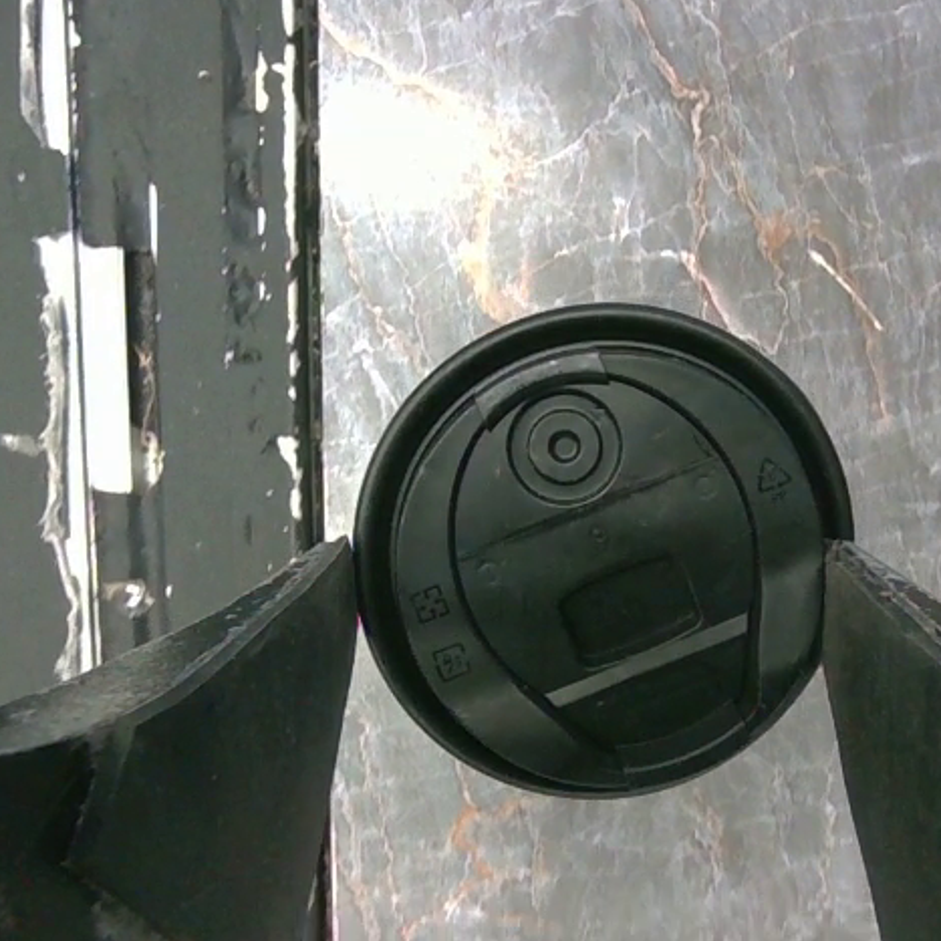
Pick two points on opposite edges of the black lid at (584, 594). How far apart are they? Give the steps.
Actual size ≈ 8.5 cm
Opposite edges: (537, 788), (655, 311)
Size in pixels = √((655 − 537)² + (788 − 311)²) = 491 px
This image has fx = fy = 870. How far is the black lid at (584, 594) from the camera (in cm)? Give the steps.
Depth = focal length × actual size / size in pixels = 870 × 8.5 / 491 = 15.1 cm
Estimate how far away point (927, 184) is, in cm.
27.1
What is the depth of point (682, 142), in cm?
26.1
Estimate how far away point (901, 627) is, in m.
0.100
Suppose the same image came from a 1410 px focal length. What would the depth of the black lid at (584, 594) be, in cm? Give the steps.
Depth = focal length × actual size / size in pixels = 1410 × 8.5 / 491 = 24.4 cm
